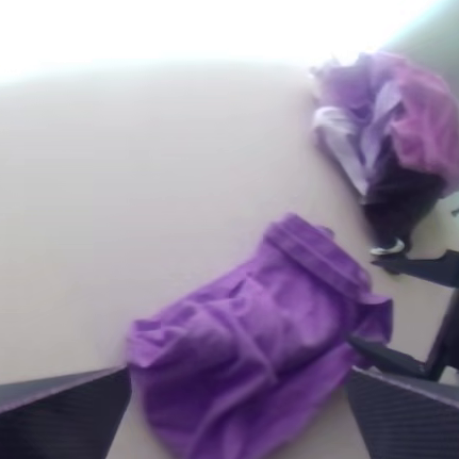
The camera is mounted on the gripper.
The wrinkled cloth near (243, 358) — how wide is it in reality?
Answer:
15.8 cm.
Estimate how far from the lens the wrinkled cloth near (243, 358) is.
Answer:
29.5 cm.
